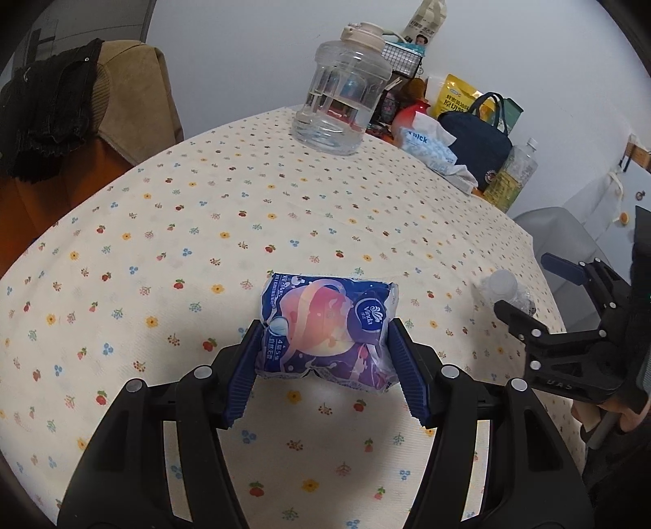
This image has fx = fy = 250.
Operator: Is it the case that the spot at pixel column 328, row 435 lies farther from the camera than the spot at pixel column 167, row 97? (yes/no)
Robot: no
Operator: Nearer to camera: the spot at pixel column 260, row 470, or the spot at pixel column 179, row 197?
Robot: Going with the spot at pixel column 260, row 470.
Operator: Tell me which of the spot at pixel column 406, row 154 and the spot at pixel column 160, row 243 sits nearer to the lens.
Robot: The nearer one is the spot at pixel column 160, row 243.
Operator: Depth to the spot at pixel column 260, row 322, please.
Robot: 10.8cm.
Operator: Distance from the spot at pixel column 179, row 197 to the spot at pixel column 160, row 243?
Robot: Around 5.9cm.
Operator: How far would I have to move to get from the spot at pixel column 260, row 470 to the spot at pixel column 167, row 97 in a straight line?
Robot: I'd say 53.0cm.
Operator: Taking depth into account, what's the distance between the spot at pixel column 406, row 154 and the spot at pixel column 260, row 322?
Robot: Around 49.9cm, point to point.
